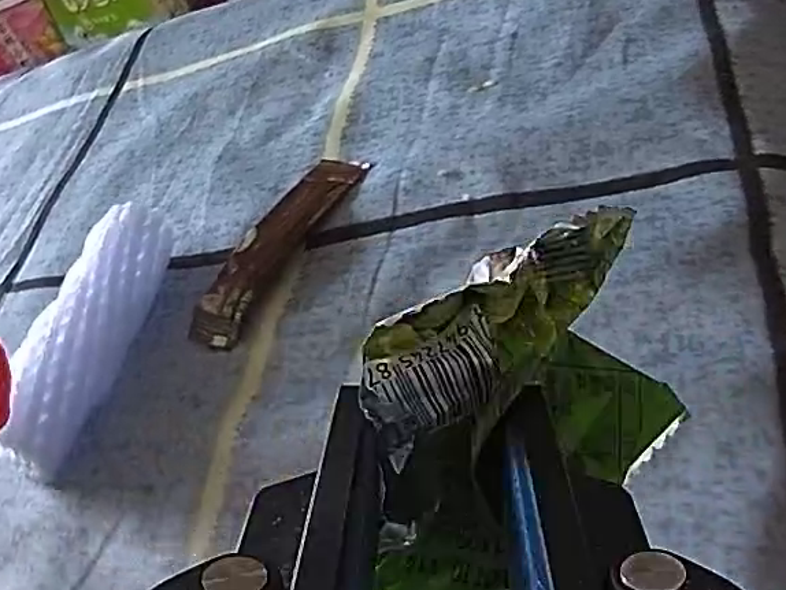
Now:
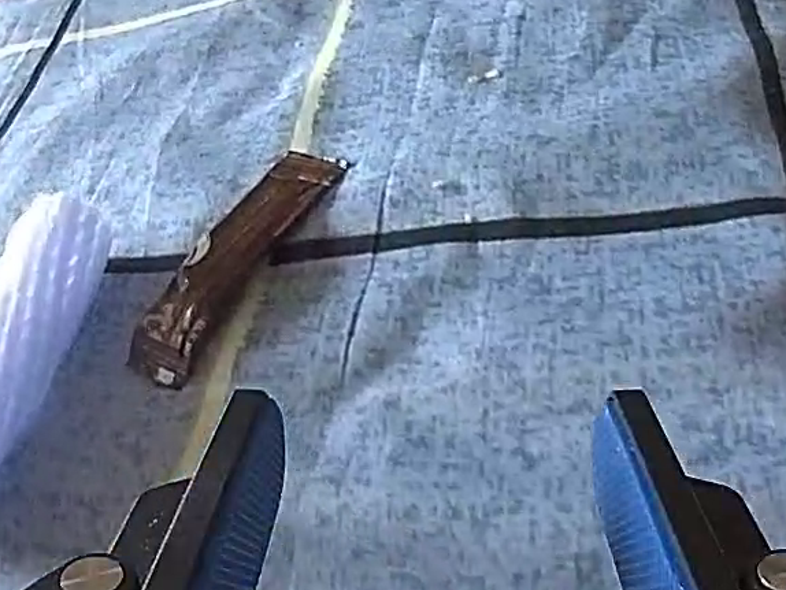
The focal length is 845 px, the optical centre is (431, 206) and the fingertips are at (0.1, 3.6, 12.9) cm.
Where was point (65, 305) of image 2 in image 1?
[134, 294]
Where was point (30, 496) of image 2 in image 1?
[106, 447]
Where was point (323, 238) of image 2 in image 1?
[349, 225]
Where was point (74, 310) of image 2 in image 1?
[142, 298]
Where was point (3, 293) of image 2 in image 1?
[80, 284]
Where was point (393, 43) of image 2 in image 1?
[408, 66]
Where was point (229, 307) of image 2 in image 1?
[272, 284]
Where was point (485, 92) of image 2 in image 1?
[483, 98]
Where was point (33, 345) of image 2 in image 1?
[108, 327]
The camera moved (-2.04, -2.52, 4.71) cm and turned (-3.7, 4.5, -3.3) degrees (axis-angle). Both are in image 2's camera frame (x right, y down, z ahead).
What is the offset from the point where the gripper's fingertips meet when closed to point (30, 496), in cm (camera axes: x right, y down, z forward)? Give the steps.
In image 1: (106, 447)
Lens distortion: too large to triangulate
Depth ~ 21.2 cm
Right of the camera ~ -11.5 cm
Down from the camera ~ 8.3 cm
From the fingertips = (right, down, depth) - fingertips = (-11.5, 8.3, 21.2) - (0.1, 3.6, 12.9) = (-11.6, 4.7, 8.3) cm
Would the fingertips close on that exact spot? no
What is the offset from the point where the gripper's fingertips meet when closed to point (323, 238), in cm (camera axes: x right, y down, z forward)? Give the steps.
In image 1: (349, 225)
Lens distortion: small
With the camera's turn undone = (349, 225) rotated by (3.7, -4.5, 3.3) degrees = (282, 164)
Parallax in y = 164 - 238 = -74 px
Pixels from centre = 164 - 206 = -42 px
Depth = (focal length * move down - pixels from centre * move ahead) / parallax = (845 * (-2.52) - (-42) * 4.71) / (-74) = (-2129.4 - (-197.82)) / (-74) = -1931.58 / (-74) = 26.1 cm
Right of the camera = (x - centre x) * depth / focal length = (323 - 431) * 26.1 / 845 = -3.3 cm
Down from the camera = (y - centre y) * depth / focal length = (238 - 206) * 26.1 / 845 = 1.0 cm
From the fingertips = (right, down, depth) - fingertips = (-3.3, 1.0, 26.1) - (0.1, 3.6, 12.9) = (-3.4, -2.6, 13.2) cm
Would the fingertips close on that exact spot? no
